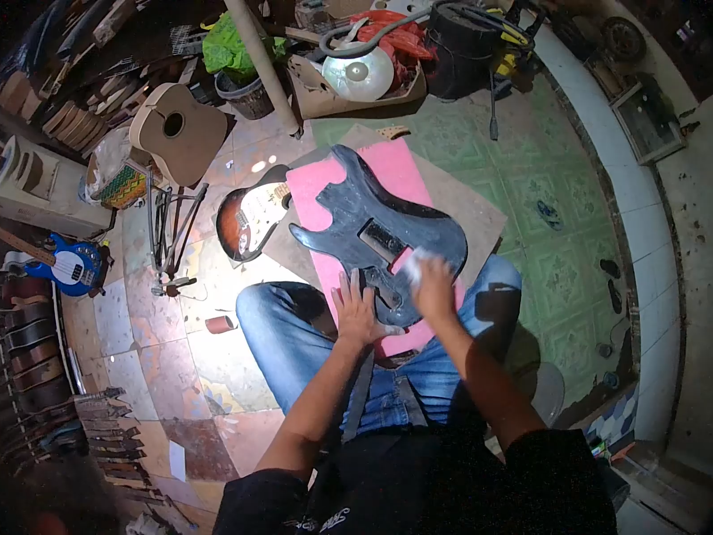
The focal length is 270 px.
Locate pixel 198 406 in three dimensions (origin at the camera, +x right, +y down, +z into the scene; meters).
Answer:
(-0.744, 0.637, 1.002)

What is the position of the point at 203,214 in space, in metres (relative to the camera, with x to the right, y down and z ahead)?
(-0.702, -0.247, 1.102)

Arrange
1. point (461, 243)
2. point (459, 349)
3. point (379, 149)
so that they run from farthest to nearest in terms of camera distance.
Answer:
point (379, 149) > point (461, 243) > point (459, 349)

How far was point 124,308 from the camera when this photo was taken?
104.3cm

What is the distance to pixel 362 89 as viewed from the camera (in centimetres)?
95.0

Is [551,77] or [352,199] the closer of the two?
[352,199]

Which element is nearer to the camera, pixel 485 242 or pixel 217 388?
pixel 485 242

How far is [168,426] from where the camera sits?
3.205 ft

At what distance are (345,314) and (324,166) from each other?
0.39 m

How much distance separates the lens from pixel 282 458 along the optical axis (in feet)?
0.99

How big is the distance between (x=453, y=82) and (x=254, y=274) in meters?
1.26

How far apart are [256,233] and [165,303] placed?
0.59m

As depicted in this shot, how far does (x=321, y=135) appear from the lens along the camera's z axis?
113.5 centimetres

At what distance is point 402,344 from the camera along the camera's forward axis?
681 millimetres

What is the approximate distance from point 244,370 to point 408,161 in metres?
1.00

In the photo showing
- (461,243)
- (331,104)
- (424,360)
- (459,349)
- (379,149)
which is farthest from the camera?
(331,104)

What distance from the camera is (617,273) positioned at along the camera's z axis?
100.6 cm

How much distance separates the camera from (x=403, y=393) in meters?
0.47

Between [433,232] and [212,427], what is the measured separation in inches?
48.81

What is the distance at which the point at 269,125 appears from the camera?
1138mm

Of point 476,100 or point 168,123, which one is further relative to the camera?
point 476,100

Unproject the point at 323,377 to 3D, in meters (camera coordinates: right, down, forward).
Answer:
(-0.059, 0.193, 0.451)

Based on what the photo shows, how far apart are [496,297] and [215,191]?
3.900ft
